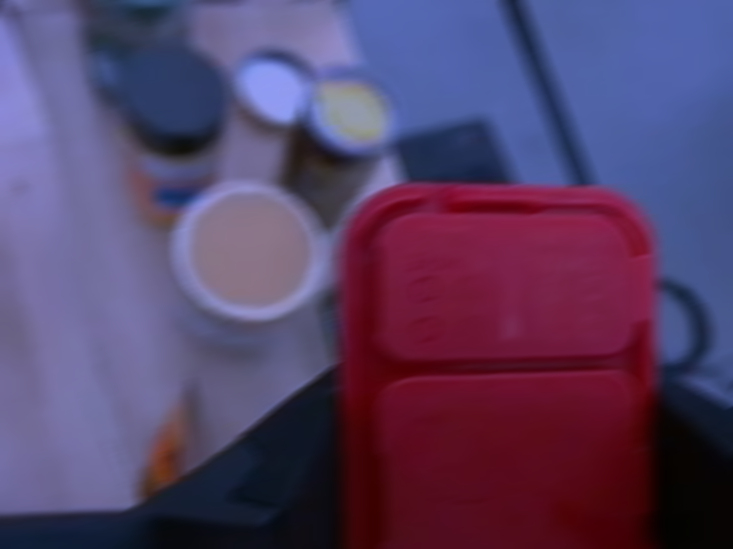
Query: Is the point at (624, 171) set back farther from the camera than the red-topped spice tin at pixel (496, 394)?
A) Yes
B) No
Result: A
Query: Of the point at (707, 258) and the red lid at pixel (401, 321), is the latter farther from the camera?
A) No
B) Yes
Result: A
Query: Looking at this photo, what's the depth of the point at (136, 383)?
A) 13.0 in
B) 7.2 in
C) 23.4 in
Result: A
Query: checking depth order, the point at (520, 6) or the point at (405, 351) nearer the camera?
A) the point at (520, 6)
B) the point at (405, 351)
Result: B
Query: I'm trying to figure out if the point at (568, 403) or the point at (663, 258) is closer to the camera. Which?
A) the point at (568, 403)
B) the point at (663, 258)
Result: A
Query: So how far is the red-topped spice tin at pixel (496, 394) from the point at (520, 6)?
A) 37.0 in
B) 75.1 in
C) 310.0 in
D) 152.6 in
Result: B
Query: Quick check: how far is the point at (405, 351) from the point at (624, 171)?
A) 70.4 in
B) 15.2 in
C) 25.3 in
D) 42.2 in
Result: A
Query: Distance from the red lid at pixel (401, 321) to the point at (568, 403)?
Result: 1.0 in
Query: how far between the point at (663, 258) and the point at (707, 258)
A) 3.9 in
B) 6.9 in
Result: B
